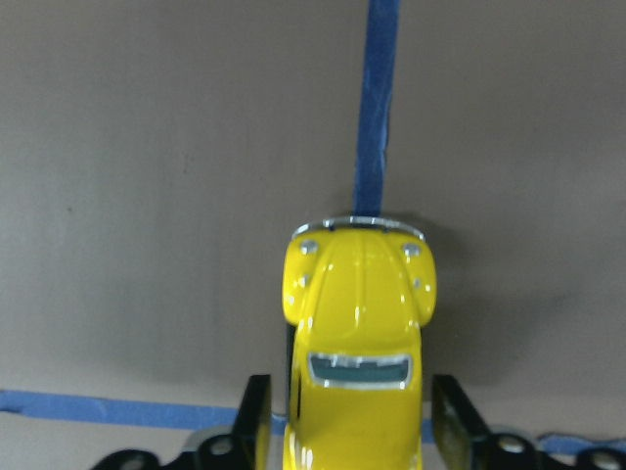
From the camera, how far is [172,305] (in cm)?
16.0

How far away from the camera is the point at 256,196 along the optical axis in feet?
0.51

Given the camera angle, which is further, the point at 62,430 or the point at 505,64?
the point at 62,430

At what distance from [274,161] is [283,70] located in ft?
0.10

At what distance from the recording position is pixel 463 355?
16.1 centimetres

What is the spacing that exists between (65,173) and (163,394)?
3.34 inches

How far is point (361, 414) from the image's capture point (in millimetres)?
130

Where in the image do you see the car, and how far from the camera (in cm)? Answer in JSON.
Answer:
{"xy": [359, 333], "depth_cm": 13.3}

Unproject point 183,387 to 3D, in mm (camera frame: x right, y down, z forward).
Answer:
(-48, 55, 165)

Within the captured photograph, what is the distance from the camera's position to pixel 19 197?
155 mm

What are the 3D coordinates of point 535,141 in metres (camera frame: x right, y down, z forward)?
(0.073, -0.032, 0.150)

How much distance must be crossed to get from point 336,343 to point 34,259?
11.0 cm

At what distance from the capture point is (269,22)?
14.5 centimetres

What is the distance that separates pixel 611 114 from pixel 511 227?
0.159ft

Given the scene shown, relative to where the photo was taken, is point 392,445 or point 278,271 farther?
point 278,271

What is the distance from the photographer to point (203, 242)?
0.16 metres

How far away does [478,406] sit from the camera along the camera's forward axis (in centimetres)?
16.4
